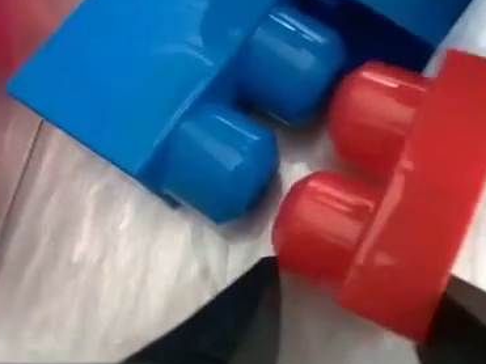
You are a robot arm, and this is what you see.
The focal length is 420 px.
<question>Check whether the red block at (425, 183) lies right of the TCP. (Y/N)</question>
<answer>Y.</answer>
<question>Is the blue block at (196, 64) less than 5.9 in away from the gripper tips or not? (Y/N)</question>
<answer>Y.</answer>
